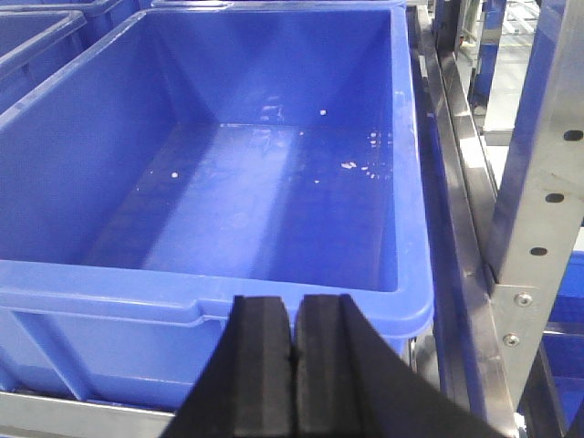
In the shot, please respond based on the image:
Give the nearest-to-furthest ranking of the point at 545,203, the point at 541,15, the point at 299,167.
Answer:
the point at 541,15 < the point at 545,203 < the point at 299,167

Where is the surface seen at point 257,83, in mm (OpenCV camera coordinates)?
(-48, -169, 638)

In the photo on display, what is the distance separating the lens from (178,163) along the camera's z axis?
617mm

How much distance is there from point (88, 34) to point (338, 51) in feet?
1.14

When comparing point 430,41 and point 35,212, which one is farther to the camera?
point 430,41

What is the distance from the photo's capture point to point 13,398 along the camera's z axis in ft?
1.18

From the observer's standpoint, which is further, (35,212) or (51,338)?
(35,212)

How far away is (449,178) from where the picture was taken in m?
0.54

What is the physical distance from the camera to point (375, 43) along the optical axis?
22.64 inches

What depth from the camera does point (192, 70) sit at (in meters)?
0.64

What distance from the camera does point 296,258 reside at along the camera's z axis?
47.0cm

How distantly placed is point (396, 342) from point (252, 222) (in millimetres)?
311

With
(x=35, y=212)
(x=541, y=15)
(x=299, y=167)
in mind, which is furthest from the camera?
(x=299, y=167)

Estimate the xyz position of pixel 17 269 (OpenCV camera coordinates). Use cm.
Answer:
(-15.0, 3.7, 25.0)

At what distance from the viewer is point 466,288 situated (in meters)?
0.40

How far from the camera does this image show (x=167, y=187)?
22.74 inches

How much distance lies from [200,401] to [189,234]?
0.45m

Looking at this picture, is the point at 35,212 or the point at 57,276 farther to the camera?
the point at 35,212

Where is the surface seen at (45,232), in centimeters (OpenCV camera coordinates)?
(-22.9, 2.7, 42.3)

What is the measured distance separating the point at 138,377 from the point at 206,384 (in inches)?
10.75

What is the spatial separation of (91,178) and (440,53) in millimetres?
693

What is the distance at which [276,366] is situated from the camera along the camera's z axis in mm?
86

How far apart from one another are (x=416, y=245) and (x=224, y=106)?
0.48 meters
